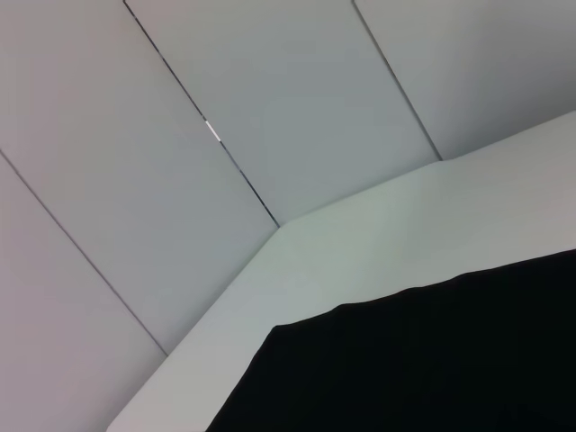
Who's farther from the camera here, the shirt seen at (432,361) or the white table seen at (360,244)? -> The white table
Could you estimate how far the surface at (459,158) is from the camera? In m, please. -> 0.908 m
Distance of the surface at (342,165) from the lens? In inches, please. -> 40.7 in
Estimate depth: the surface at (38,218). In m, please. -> 0.848 m
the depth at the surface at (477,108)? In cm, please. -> 87.8 cm
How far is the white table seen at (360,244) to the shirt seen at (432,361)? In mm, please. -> 357 mm
